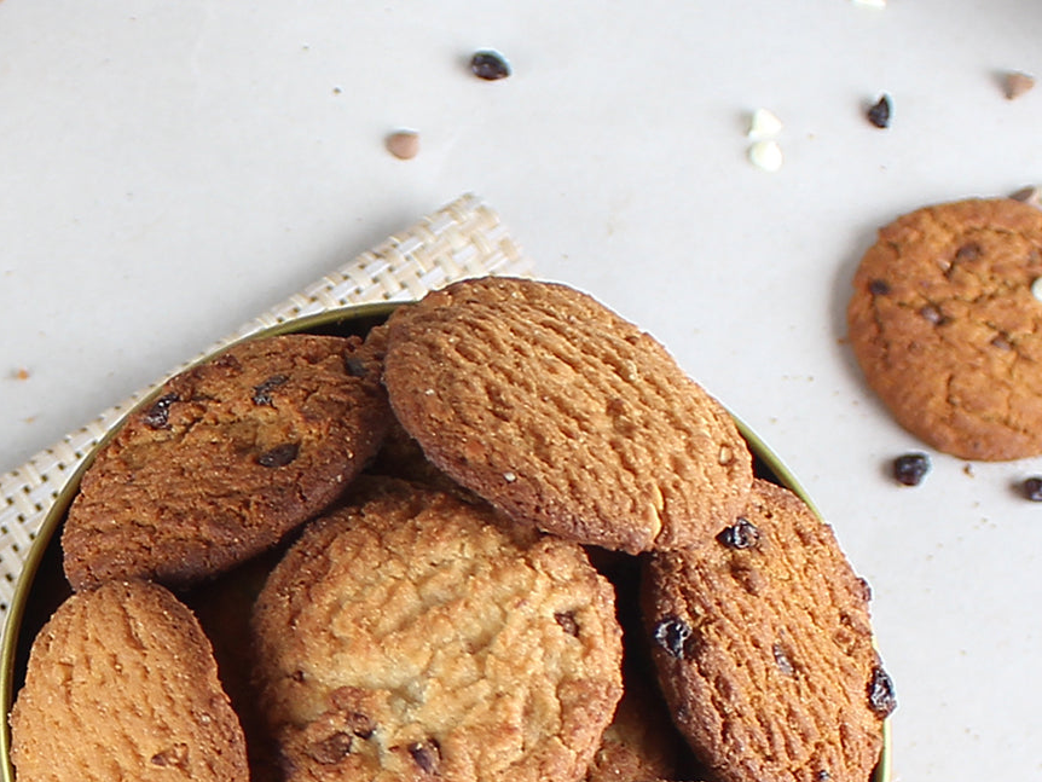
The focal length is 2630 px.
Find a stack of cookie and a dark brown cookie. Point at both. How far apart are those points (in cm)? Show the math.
Stack of cookie: pixel (443, 727), depth: about 42.2 cm
Dark brown cookie: pixel (563, 413), depth: about 42.8 cm
Gap across the image: about 5.5 cm
Depth gap = 42.8 - 42.2 = 0.6 cm
Total distance = sqrt(gap across the image^2 + depth gap^2) = sqrt(5.5^2 + 0.6^2) = 5.5 cm
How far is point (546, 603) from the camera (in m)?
0.426
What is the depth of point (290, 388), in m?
0.440
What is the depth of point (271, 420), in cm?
43.6
